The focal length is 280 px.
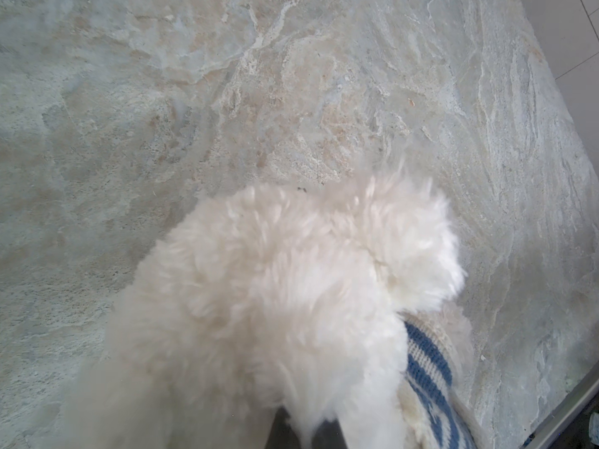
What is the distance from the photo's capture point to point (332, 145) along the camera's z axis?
12.28 inches

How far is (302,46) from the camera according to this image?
32.8cm

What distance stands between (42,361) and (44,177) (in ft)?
0.418

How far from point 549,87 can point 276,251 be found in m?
0.631

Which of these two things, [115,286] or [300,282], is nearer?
[300,282]

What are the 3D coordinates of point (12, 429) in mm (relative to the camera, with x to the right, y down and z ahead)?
(-190, 127, 182)

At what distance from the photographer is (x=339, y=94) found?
0.330 m

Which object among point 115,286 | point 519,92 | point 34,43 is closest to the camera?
point 115,286

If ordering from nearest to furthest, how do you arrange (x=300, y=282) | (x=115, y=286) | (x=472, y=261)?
(x=300, y=282) → (x=115, y=286) → (x=472, y=261)

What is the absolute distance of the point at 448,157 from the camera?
14.43 inches

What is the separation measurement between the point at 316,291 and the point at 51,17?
1.082ft

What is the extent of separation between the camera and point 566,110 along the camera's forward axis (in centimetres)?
48.3

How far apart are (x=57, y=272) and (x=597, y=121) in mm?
798

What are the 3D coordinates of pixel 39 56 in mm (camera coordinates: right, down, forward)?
(-212, -129, 238)

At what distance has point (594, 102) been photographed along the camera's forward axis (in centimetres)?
49.8

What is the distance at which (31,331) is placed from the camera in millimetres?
197

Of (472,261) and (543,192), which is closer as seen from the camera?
(472,261)

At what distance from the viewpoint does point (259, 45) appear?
309 millimetres

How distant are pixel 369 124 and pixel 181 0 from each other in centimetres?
22.8

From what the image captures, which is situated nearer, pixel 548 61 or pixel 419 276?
pixel 419 276

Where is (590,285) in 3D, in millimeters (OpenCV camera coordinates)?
(439, 86, 409)

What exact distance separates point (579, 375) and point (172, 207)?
1.788ft

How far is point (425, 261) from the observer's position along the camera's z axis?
0.087 m
